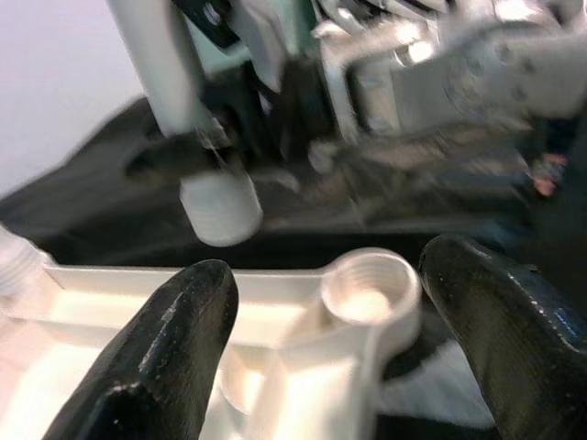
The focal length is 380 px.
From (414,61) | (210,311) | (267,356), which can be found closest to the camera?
(210,311)

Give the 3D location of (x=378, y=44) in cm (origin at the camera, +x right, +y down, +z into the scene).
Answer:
(3.6, -7.9, 16.9)

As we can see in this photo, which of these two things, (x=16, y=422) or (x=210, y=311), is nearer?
(x=210, y=311)

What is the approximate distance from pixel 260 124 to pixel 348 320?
118mm

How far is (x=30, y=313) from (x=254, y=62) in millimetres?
258

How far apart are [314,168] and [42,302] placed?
0.799 ft

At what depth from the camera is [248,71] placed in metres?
0.17

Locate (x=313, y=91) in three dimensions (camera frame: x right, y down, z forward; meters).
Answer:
(0.007, -0.060, 0.175)

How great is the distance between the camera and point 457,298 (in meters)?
0.09

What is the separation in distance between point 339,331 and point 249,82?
5.51 inches

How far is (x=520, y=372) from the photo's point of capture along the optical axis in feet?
0.22

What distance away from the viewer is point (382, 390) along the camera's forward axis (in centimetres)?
19.9

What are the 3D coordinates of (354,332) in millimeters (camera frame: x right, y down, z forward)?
(31, 64, 207)

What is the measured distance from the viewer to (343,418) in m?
0.18

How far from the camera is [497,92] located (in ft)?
0.54

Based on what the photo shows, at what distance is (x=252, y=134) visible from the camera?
0.607 feet

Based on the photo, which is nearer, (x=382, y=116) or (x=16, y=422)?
(x=382, y=116)

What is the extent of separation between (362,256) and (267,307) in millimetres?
70

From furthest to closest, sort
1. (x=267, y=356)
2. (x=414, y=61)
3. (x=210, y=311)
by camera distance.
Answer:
1. (x=267, y=356)
2. (x=414, y=61)
3. (x=210, y=311)

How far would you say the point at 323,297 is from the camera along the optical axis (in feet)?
0.75

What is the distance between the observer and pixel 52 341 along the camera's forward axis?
0.27 meters

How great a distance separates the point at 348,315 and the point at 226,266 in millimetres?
135

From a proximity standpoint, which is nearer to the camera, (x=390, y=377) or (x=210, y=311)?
(x=210, y=311)
